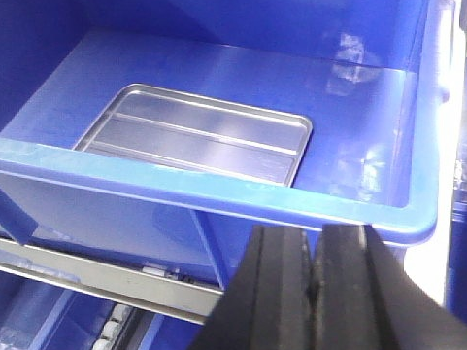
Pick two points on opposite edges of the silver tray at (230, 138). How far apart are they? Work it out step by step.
Actual size ≈ 23.5 cm
Opposite edges: (100, 115), (303, 151)
Apparent size = √((303 - 100)² + (151 - 115)²) = 206 px
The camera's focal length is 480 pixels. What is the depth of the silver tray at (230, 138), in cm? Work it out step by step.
Distance = focal length × actual size / apparent size = 480 × 23.5 / 206 = 54.8 cm
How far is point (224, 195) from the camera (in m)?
0.276
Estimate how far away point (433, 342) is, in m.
0.070
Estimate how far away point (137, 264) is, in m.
0.430
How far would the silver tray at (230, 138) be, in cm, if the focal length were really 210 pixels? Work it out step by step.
Distance = focal length × actual size / apparent size = 210 × 23.5 / 206 = 24.0 cm
